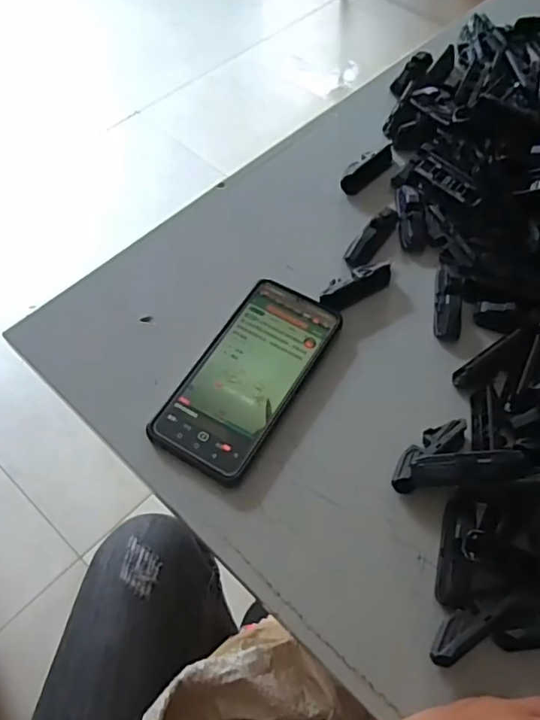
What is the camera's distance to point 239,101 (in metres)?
1.568

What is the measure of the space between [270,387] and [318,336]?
0.195ft

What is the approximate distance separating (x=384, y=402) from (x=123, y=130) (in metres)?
1.274

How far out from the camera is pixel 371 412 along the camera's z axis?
1.403 feet

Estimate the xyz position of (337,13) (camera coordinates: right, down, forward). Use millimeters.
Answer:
(215, -1096, 1861)

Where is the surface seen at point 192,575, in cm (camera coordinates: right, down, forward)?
(-7.3, 20.4, 50.6)

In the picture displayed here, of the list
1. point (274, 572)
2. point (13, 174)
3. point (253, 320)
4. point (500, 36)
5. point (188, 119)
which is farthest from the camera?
point (188, 119)

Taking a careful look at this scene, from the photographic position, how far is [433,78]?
24.35 inches

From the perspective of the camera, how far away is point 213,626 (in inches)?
20.64

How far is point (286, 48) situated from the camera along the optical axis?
1.755 meters

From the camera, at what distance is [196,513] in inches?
14.92

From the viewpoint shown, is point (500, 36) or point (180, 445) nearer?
point (180, 445)

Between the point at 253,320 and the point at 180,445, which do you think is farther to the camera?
the point at 253,320

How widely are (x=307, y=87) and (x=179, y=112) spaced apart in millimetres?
376

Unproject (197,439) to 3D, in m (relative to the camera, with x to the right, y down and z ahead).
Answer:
(-0.053, 0.059, 0.396)

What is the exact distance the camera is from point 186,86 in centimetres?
160.1

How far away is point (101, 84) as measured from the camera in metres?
1.534

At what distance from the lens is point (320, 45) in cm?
177.2

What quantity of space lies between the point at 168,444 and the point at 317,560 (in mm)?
134

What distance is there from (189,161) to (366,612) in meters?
1.259

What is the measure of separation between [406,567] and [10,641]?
76.4 cm

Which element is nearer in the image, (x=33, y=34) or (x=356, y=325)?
(x=356, y=325)

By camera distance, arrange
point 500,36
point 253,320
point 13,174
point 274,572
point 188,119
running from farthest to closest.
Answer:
point 188,119 > point 13,174 > point 500,36 > point 253,320 > point 274,572
